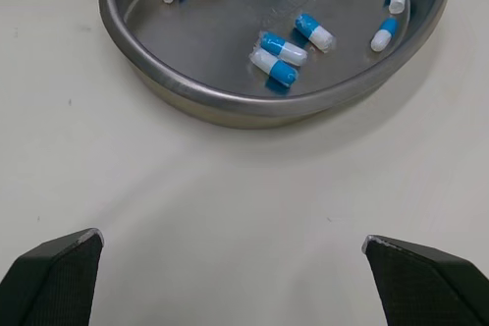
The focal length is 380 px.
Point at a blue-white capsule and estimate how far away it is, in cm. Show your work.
Location: (272, 43)
Opposite edges: (260, 37), (306, 61)
Apparent size = √((306 - 260)² + (61 - 37)²) = 52 px
Physical size ≈ 2.3 cm
Depth = focal length × physical size / apparent size = 380 × 2.3 / 52 = 16.8 cm
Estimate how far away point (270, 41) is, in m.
0.169
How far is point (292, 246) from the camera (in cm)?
14.3
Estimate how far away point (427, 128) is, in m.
0.172
